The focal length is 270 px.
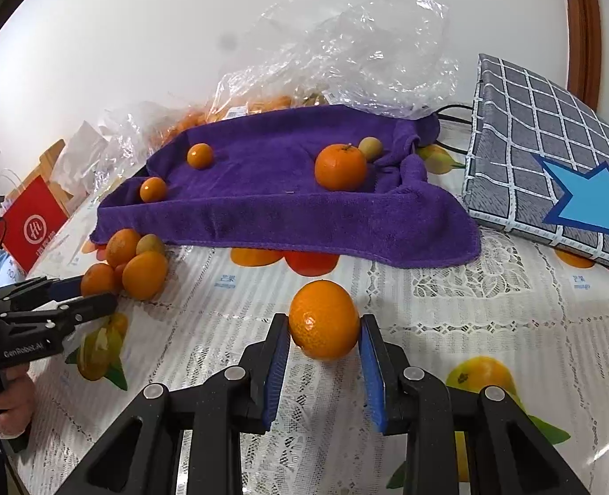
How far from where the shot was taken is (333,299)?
11.3 centimetres

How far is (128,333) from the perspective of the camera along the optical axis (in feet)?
0.54

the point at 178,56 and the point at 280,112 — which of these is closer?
the point at 280,112

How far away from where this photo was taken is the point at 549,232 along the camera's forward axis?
12.7 centimetres

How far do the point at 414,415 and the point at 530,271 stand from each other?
136 millimetres

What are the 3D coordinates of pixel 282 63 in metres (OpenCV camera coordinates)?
(-0.043, -0.313, 0.388)

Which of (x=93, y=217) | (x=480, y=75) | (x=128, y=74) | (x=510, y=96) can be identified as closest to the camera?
(x=510, y=96)

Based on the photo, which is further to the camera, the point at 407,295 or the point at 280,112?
the point at 280,112

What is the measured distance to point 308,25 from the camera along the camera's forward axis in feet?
1.16

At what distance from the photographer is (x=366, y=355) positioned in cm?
9.7

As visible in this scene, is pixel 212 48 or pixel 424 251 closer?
pixel 424 251

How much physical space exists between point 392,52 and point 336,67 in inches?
3.48

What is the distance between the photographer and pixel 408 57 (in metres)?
0.25

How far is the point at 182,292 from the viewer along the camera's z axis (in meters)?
0.18

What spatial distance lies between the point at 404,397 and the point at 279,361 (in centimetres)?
4.7

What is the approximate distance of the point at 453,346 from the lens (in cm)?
11.6

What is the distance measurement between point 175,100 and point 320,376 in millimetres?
655

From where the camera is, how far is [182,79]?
0.48 m

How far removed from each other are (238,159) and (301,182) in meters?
0.12

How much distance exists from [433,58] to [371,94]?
9.1 cm

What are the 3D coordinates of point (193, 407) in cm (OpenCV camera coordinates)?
(-3.5, 4.8, 6.7)

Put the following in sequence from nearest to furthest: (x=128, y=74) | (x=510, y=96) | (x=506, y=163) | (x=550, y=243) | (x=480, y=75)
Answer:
(x=550, y=243)
(x=506, y=163)
(x=510, y=96)
(x=480, y=75)
(x=128, y=74)

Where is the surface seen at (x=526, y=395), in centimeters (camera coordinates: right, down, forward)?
(10.5, 7.2, 8.3)
